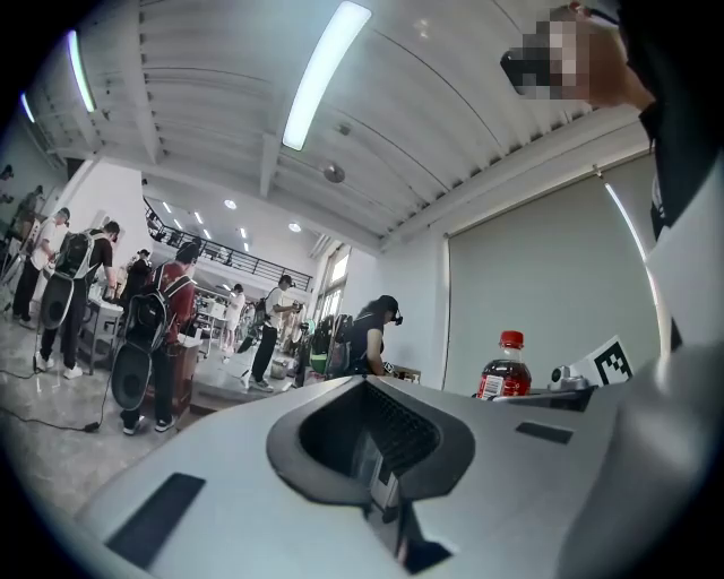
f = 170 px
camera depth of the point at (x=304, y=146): 1.34 metres
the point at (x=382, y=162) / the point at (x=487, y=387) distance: 1.87 metres
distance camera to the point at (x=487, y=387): 0.15 metres
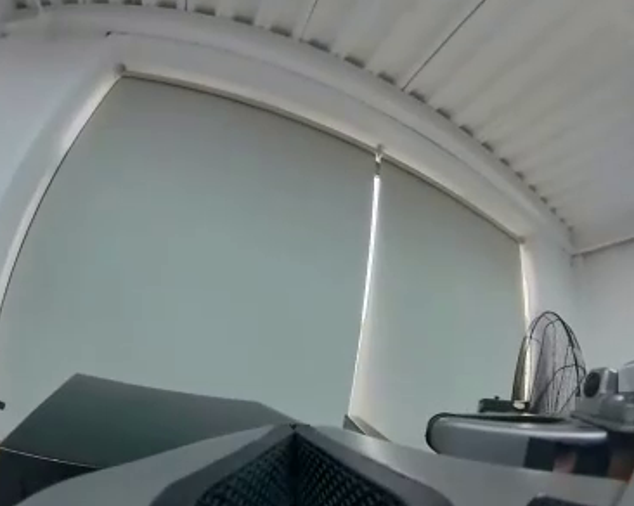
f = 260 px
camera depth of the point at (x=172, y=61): 1.19 metres
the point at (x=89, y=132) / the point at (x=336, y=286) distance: 1.50 metres
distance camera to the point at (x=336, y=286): 1.27 metres
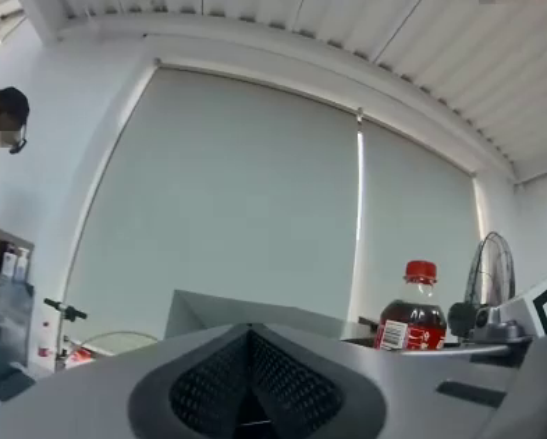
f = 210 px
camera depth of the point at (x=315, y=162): 1.38 metres
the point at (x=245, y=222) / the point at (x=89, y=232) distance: 0.92 metres
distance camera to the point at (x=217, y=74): 1.34 metres
